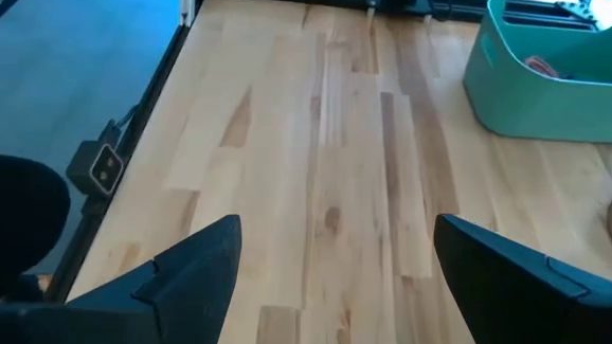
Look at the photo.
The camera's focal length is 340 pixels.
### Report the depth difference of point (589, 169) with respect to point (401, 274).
around 0.093 m

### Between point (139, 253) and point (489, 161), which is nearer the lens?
point (139, 253)

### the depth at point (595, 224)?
around 0.411 m

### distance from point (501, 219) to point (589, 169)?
around 0.171 m

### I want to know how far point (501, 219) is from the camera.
around 0.408 m

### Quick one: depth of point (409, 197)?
around 0.417 m

